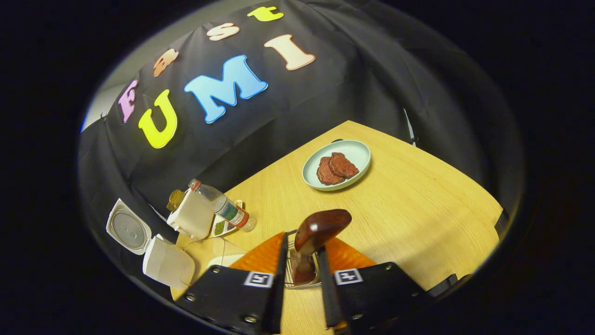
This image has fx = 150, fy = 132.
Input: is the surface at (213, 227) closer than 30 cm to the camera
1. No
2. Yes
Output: 1
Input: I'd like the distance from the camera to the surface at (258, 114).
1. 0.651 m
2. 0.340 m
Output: 1
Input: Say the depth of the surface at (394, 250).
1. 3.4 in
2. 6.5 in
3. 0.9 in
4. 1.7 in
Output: 2
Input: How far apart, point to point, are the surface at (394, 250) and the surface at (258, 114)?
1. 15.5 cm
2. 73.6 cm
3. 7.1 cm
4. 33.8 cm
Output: 2
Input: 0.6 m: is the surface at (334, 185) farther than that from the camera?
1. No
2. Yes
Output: 1
